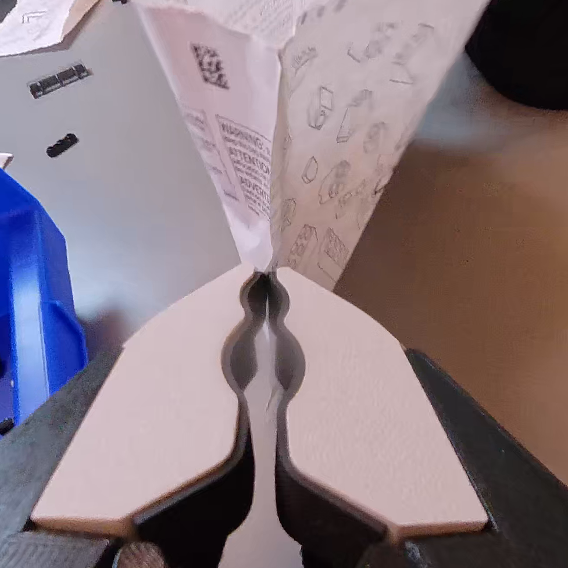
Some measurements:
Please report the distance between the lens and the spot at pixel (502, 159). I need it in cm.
It's about 26.4 cm away.
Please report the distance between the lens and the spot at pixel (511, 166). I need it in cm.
It's about 26.0 cm away.
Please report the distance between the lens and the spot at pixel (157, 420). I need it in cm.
It's about 7.6 cm away.
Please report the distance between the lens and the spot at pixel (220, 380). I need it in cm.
It's about 8.5 cm away.
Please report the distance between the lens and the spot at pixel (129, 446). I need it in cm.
It's about 7.1 cm away.
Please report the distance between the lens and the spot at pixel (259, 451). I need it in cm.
It's about 18.0 cm away.
